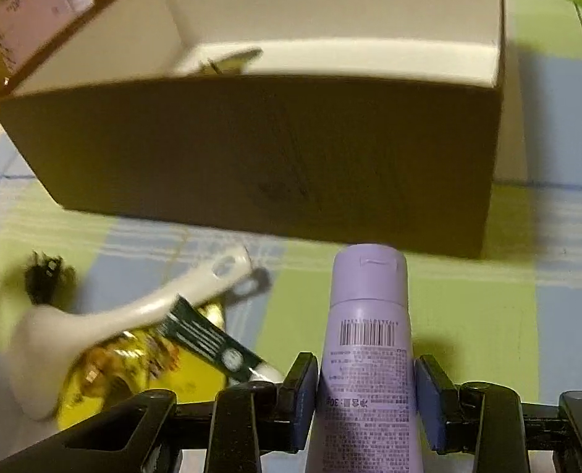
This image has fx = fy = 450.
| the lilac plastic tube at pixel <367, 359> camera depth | 12.9 cm |
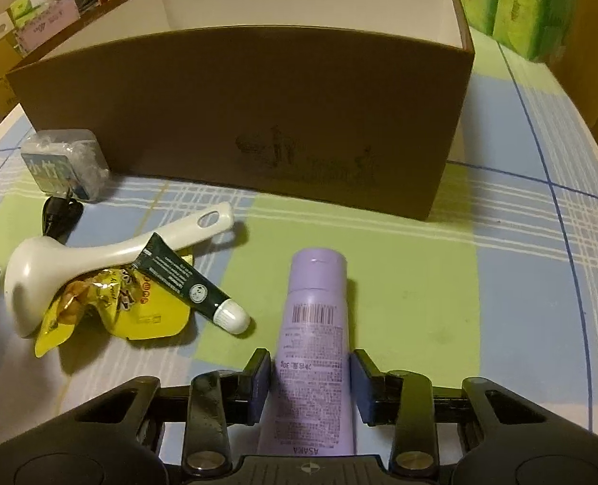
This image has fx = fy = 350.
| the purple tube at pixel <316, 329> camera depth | 13.6 cm |
